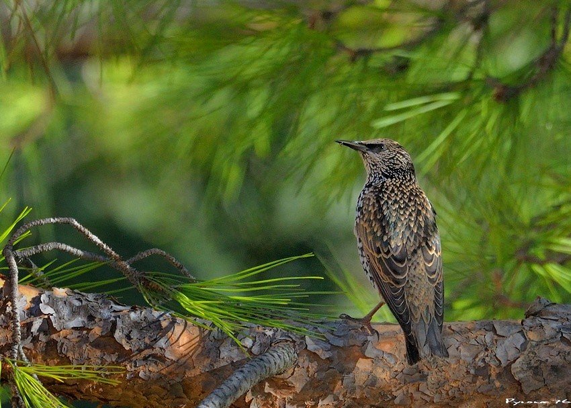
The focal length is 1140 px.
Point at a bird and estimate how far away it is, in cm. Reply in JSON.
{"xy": [400, 245], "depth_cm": 90.0}
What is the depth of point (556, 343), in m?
0.801
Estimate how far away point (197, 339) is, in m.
0.773
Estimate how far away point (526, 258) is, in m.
0.976
